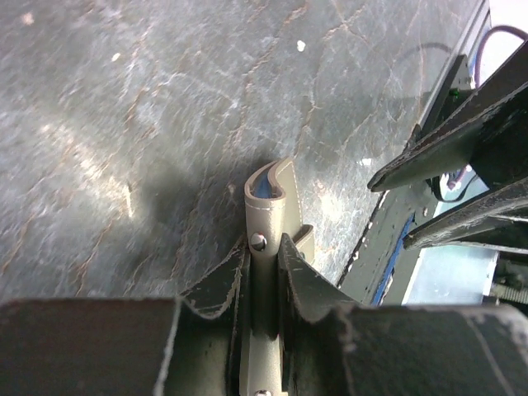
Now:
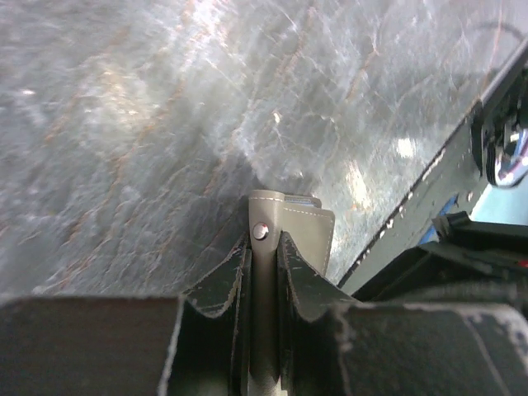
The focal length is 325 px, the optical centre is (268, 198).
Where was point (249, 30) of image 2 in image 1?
[193, 118]
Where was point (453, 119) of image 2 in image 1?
[397, 147]
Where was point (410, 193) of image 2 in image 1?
[370, 223]
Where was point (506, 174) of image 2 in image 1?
[455, 183]
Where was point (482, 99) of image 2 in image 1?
[419, 123]
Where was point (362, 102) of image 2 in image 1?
[310, 154]
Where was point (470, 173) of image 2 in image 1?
[422, 191]
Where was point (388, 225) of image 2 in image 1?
[354, 258]
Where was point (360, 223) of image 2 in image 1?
[327, 264]
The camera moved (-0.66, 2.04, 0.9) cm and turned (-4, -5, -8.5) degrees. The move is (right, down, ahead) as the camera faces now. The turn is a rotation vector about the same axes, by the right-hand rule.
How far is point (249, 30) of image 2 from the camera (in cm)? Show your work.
In image 1: (193, 118)
Lens distortion: small
Without the rotation = (193, 118) rotated by (4, 5, 8.5) degrees = (235, 87)
Parallax in y = 87 - 30 = 57 px
Pixels from centre = 87 - 198 = -111 px
Depth = (focal length × move down - pixels from centre × move ahead) / parallax = (325 × 2.04 - (-111) × 0.9) / 57 = (663 - (-99.9)) / 57 = 762.9 / 57 = 13.4 cm
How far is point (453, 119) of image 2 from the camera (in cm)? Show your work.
In image 1: (397, 147)
Lens distortion: small
Without the rotation = (397, 147) rotated by (4, 5, 8.5) degrees = (441, 144)
Parallax in y = 144 - 119 = 25 px
Pixels from centre = 144 - 198 = -54 px
Depth = (focal length × move down - pixels from centre × move ahead) / parallax = (325 × 2.04 - (-54) × 0.9) / 25 = (663 - (-48.6)) / 25 = 711.6 / 25 = 28.5 cm
